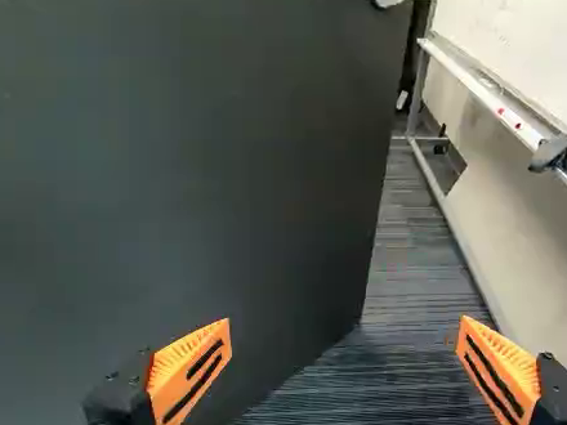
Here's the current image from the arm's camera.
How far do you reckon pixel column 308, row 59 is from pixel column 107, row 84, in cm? 25.5 cm
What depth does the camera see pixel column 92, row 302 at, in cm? 43.9 cm
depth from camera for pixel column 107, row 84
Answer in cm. 34.9 cm
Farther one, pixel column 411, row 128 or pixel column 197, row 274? pixel column 411, row 128
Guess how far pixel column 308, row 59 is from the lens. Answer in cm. 46.8 cm
